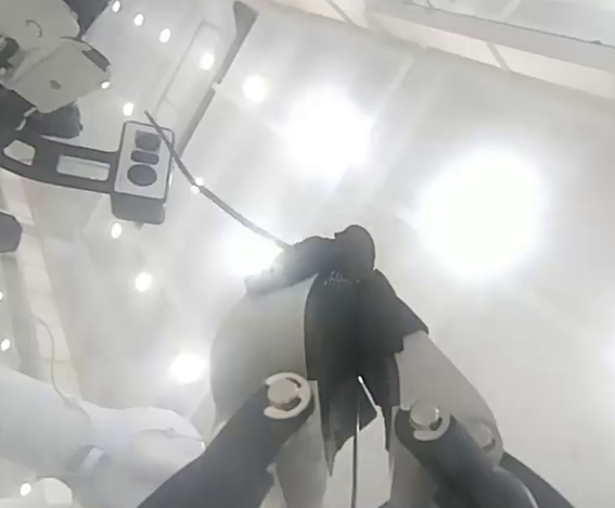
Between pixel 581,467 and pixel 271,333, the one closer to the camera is pixel 271,333.
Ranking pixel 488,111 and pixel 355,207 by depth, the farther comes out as pixel 355,207.
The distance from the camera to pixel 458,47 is 4.4 meters.
